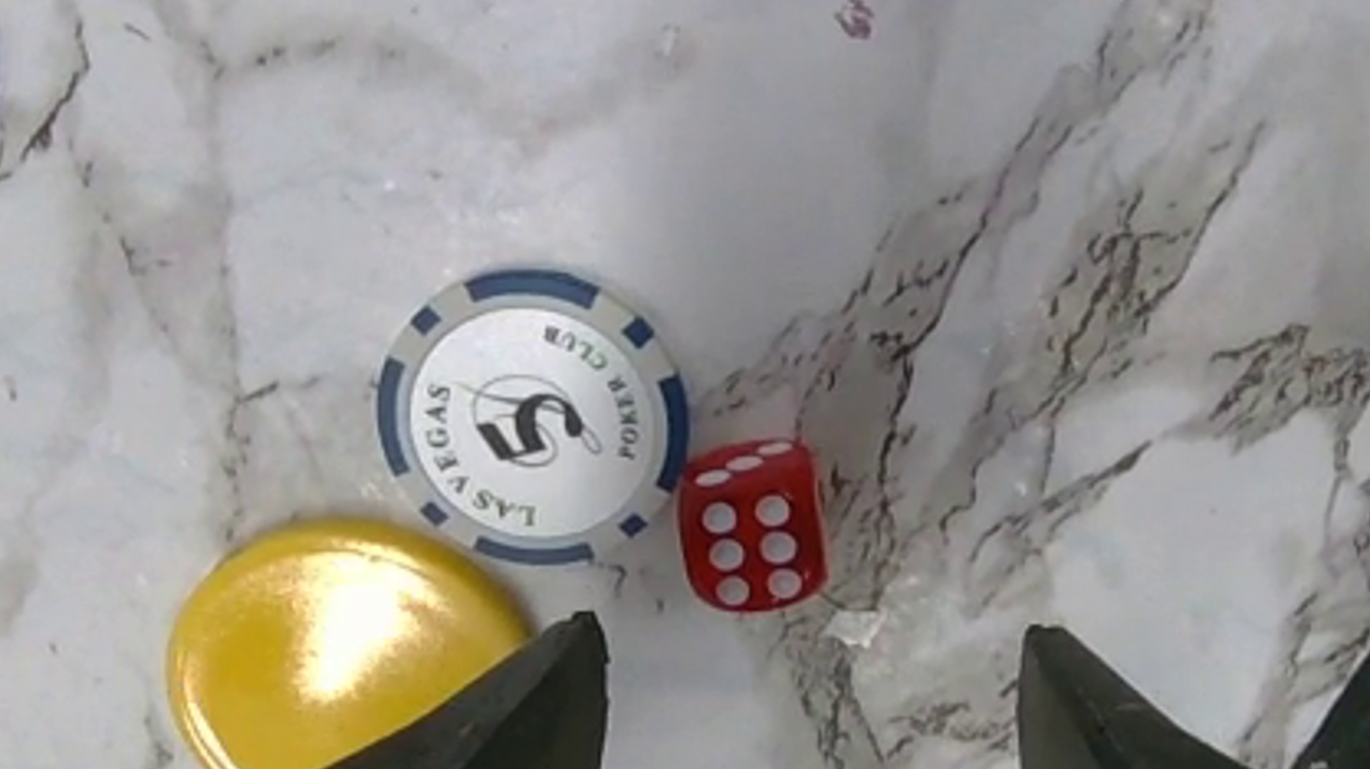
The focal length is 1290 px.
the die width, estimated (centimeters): 1.8
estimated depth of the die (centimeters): 15.9
